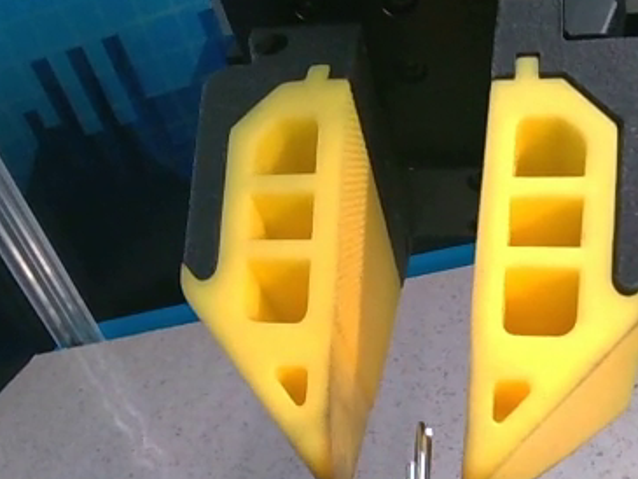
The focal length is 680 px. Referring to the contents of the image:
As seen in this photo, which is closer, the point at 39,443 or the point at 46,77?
the point at 39,443

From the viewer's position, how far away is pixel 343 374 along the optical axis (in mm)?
107

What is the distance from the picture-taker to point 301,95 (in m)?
0.117

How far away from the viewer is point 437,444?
1.480ft

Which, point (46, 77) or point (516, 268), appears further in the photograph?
point (46, 77)

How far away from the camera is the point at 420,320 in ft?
1.993

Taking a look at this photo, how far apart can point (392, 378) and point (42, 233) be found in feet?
1.656

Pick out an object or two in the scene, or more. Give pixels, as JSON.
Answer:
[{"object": "thin split ring", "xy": [418, 471]}]

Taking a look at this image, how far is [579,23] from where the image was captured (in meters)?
0.106

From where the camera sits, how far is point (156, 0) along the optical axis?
2.316ft

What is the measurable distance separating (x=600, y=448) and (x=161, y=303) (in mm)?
601

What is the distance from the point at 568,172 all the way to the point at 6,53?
0.771 metres

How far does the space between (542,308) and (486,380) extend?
0.016 meters

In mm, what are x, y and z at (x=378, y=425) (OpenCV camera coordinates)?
(44, 138, 494)

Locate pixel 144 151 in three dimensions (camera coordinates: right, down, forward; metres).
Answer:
(-0.187, -0.094, 0.779)

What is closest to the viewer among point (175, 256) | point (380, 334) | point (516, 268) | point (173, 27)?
point (516, 268)

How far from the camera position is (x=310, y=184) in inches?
4.37

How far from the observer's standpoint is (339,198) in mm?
109
